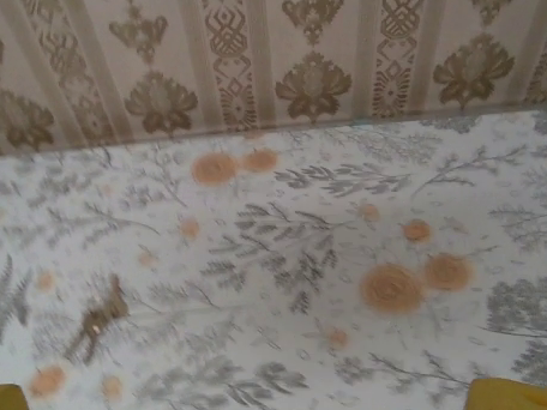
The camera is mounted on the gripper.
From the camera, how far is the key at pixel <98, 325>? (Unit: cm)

31.6

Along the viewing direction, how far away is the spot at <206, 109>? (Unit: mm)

444

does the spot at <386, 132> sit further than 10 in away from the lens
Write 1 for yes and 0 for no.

1

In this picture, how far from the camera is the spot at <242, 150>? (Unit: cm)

42.3

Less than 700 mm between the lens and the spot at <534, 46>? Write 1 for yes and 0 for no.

1

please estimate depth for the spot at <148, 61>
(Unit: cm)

40.1

